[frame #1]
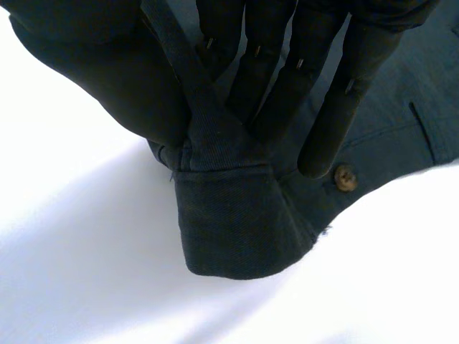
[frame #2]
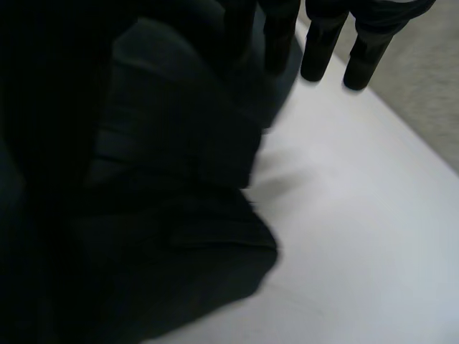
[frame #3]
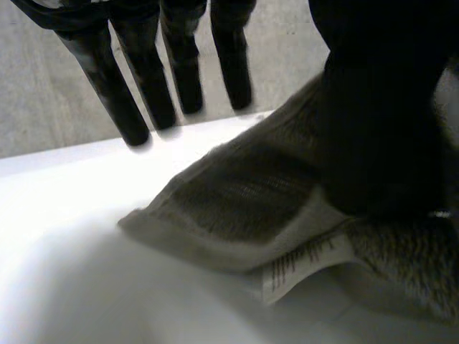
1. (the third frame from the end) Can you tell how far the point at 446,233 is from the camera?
Approx. 22.3cm.
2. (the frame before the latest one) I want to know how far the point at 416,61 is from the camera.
Approx. 50.4cm.
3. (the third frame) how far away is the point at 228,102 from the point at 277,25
Approx. 26.7cm.
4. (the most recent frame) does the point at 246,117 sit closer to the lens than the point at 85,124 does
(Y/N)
N.
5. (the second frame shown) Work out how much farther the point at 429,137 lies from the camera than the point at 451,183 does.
Approx. 6.8cm.
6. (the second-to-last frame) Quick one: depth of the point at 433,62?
Approx. 48.6cm.
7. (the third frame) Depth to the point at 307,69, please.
Approx. 88.2cm.
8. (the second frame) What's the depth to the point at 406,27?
Approx. 50.6cm.
